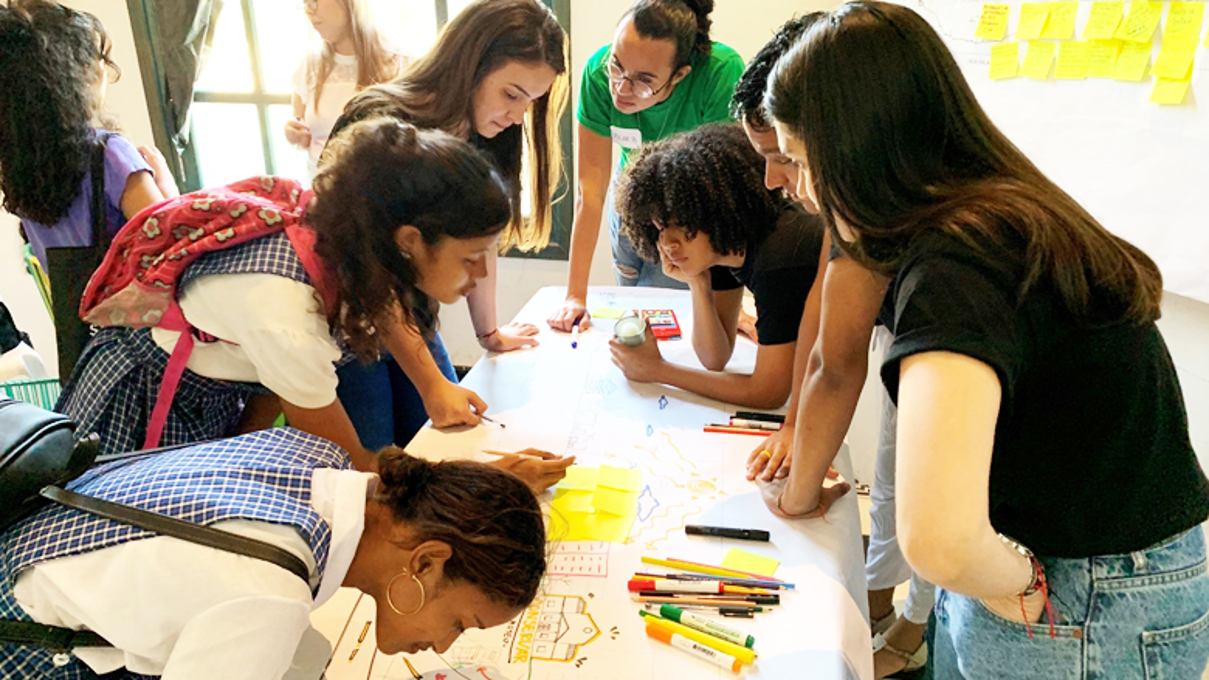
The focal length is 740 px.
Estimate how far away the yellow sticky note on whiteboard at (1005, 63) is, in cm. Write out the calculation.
Edges: (1003, 41), (1003, 79)
Actual span parallel to the image plane ≈ 9.1 cm
Span in the image = 79 - 41 = 38 px
Distance from the camera = focal length * actual span / span in the image = 740 * 9.1 / 38 = 177.2 cm
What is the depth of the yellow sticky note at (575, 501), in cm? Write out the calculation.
Edges: (552, 499), (592, 502)
Actual span parallel to the image plane ≈ 6.1 cm
Span in the image = sqrt((592 - 552)^2 + (502 - 499)^2) = 40 px
Distance from the camera = focal length * actual span / span in the image = 740 * 6.1 / 40 = 112.8 cm
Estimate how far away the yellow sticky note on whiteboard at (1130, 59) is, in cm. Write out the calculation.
Edges: (1131, 41), (1131, 81)
Actual span parallel to the image plane ≈ 8.1 cm
Span in the image = 81 - 41 = 40 px
Distance from the camera = focal length * actual span / span in the image = 740 * 8.1 / 40 = 149.8 cm
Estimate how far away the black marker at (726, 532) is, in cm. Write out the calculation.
Edges: (684, 528), (769, 536)
Actual span parallel to the image plane ≈ 12.0 cm
Span in the image = sqrt((769 - 684)^2 + (536 - 528)^2) = 85 px
Distance from the camera = focal length * actual span / span in the image = 740 * 12.0 / 85 = 104.5 cm
